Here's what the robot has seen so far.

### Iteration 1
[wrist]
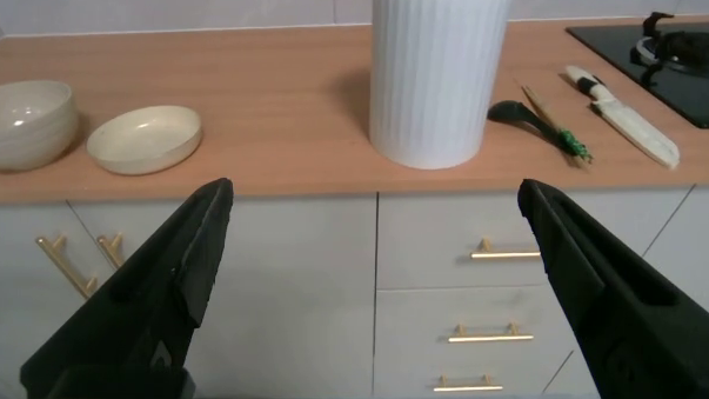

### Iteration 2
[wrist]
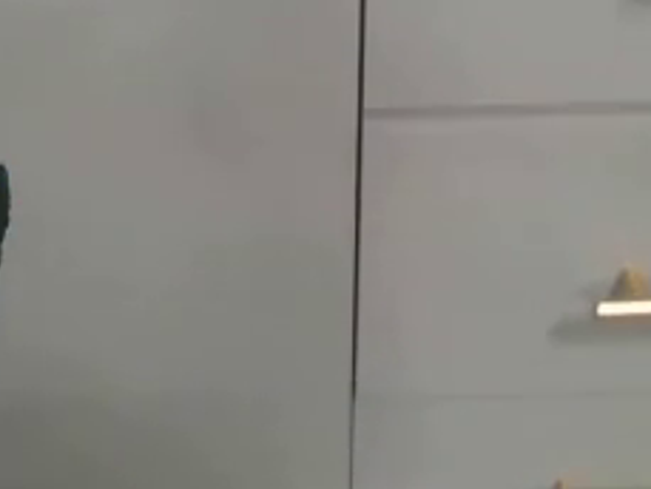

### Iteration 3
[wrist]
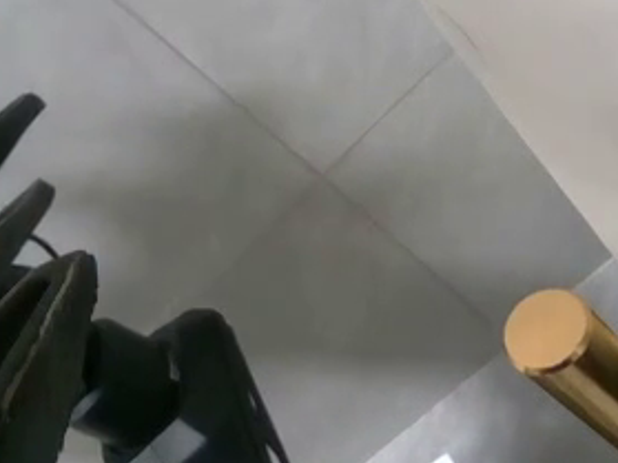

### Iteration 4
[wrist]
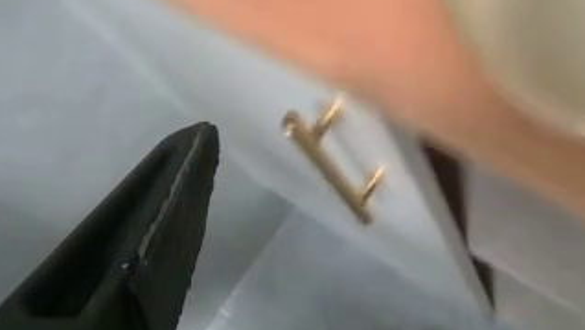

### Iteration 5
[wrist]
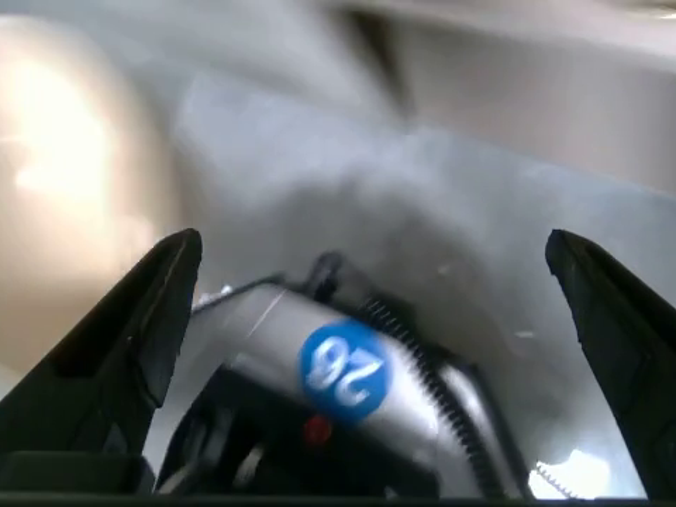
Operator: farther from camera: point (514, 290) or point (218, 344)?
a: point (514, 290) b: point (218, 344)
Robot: a
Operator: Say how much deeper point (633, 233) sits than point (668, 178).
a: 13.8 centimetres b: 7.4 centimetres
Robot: a
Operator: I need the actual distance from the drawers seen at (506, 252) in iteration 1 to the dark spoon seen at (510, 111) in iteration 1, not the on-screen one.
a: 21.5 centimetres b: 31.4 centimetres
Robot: a
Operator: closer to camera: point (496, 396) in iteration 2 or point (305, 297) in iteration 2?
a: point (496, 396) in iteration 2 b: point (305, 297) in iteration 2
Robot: b
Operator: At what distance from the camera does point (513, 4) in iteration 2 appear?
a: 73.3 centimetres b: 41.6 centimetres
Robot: b
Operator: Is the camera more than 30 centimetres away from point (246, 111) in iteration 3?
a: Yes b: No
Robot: a
